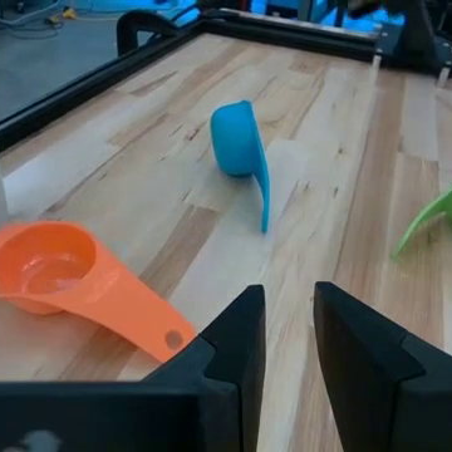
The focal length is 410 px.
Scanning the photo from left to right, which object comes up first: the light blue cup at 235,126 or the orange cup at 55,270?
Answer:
The orange cup.
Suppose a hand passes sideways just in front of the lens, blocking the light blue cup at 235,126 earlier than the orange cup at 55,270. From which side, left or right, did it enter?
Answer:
Right.
